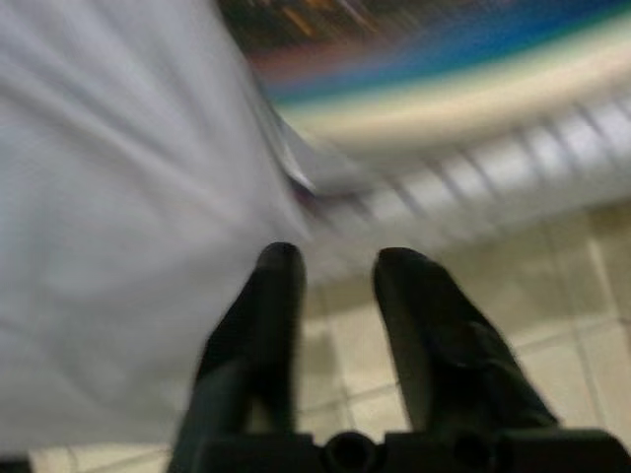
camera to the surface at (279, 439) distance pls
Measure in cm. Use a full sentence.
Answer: The distance between the lens and the surface at (279, 439) is 6.1 cm.
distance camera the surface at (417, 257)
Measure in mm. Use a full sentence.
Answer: The surface at (417, 257) has a depth from the camera of 101 mm.
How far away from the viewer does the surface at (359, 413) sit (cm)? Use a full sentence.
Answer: The distance between the lens and the surface at (359, 413) is 58.7 cm.
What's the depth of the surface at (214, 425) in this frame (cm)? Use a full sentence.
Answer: In camera coordinates, the surface at (214, 425) has a depth of 6.9 cm.
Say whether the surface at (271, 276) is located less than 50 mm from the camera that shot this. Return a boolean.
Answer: false
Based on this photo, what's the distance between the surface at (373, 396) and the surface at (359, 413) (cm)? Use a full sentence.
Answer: As the crow flies, the surface at (373, 396) to the surface at (359, 413) is 3.1 cm.
